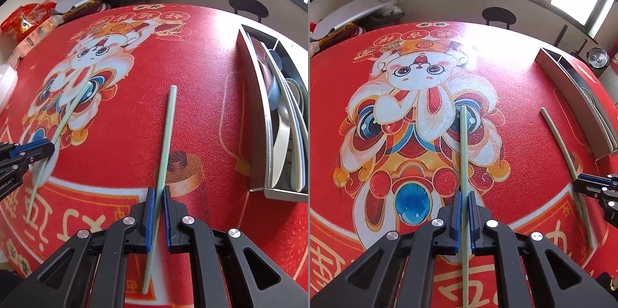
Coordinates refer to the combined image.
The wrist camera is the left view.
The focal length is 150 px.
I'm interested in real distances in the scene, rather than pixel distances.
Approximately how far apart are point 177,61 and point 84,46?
22.6 centimetres

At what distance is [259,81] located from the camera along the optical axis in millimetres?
103

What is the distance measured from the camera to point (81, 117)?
0.549ft

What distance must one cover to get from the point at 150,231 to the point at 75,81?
23.8cm

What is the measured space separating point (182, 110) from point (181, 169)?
6.2 centimetres

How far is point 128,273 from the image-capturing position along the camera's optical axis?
0.355 feet

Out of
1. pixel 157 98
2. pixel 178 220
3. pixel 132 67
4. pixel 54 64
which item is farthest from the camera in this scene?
pixel 54 64

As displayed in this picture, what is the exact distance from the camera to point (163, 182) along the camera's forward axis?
0.129 metres

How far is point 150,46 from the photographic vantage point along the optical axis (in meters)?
0.192

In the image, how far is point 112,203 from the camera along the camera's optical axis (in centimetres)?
13.2

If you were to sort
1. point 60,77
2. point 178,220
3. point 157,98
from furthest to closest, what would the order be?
point 60,77 → point 157,98 → point 178,220

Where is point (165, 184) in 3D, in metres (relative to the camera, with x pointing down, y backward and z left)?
(0.027, -0.130, -0.010)

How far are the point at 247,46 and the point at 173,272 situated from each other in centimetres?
27.1

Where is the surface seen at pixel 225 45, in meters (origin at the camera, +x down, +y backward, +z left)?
(-0.186, -0.177, -0.120)

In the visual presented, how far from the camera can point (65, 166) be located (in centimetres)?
15.1

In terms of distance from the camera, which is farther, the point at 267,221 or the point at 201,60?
the point at 201,60

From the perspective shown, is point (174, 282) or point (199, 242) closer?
point (199, 242)

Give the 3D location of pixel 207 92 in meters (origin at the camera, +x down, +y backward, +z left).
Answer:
(-0.071, -0.152, -0.061)

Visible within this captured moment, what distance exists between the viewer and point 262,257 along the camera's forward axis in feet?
0.137

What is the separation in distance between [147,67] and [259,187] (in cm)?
19.1

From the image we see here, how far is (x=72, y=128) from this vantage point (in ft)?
0.542

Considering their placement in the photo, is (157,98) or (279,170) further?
(157,98)

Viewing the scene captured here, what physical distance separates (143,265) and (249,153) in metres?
0.151
